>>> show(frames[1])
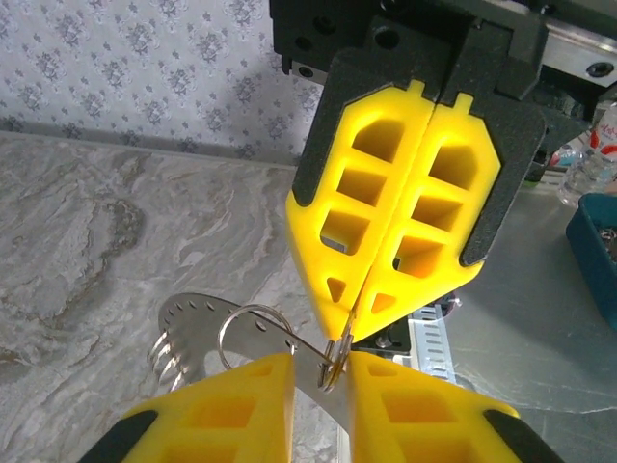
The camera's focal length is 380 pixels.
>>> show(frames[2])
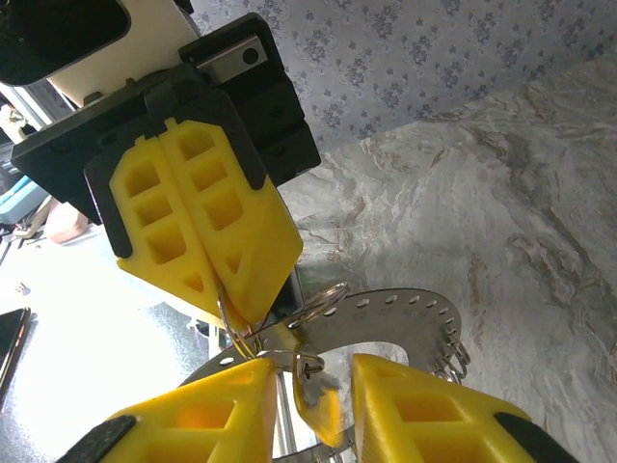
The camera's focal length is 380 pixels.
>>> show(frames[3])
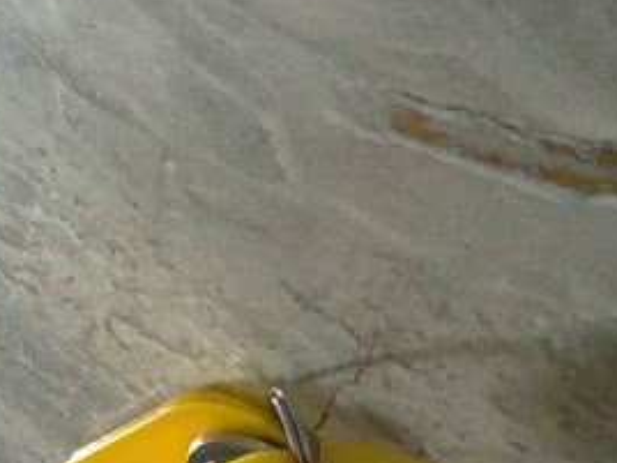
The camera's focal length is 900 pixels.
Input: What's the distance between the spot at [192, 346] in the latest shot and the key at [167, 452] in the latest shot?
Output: ~19 millimetres
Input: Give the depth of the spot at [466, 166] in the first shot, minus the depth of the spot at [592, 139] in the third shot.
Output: 25 millimetres
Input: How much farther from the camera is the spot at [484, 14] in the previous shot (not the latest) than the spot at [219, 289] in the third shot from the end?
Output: 151 millimetres
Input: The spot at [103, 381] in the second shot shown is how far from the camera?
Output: ~476 millimetres
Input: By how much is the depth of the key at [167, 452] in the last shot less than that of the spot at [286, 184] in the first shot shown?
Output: 523 millimetres
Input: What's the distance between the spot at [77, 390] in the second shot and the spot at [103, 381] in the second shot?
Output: ~37 millimetres
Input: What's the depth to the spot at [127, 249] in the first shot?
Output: ~504 millimetres
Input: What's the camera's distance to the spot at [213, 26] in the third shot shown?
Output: ~73 millimetres
